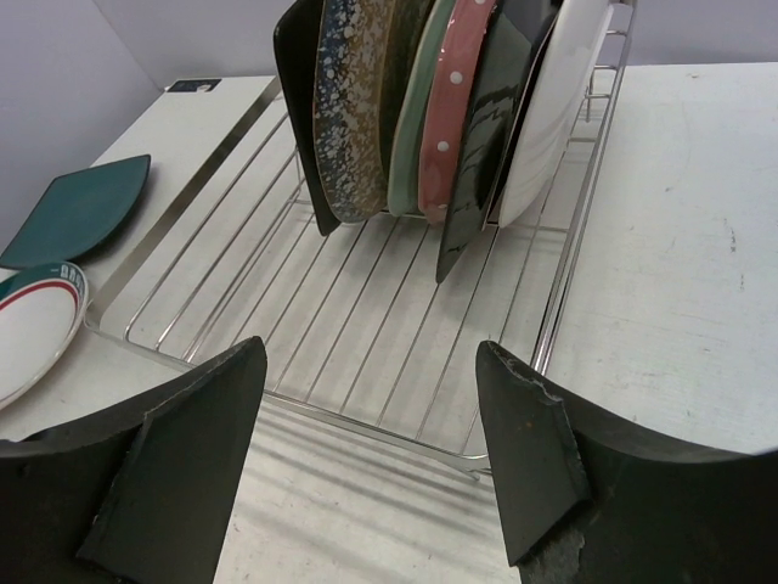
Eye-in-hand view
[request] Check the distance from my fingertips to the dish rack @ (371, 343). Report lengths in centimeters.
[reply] 23.3 centimeters.
